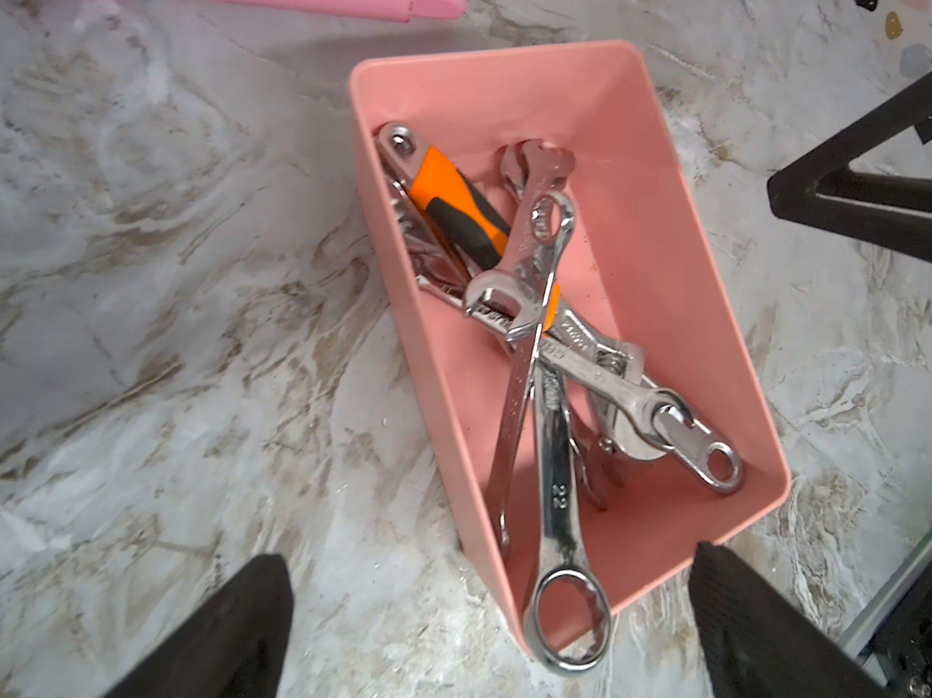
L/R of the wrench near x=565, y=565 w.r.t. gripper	right
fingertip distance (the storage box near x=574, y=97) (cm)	24.1
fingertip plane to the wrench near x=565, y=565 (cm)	6.0
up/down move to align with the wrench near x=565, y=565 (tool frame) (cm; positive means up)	-8.1
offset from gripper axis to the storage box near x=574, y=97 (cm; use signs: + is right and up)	[4.6, 6.1]
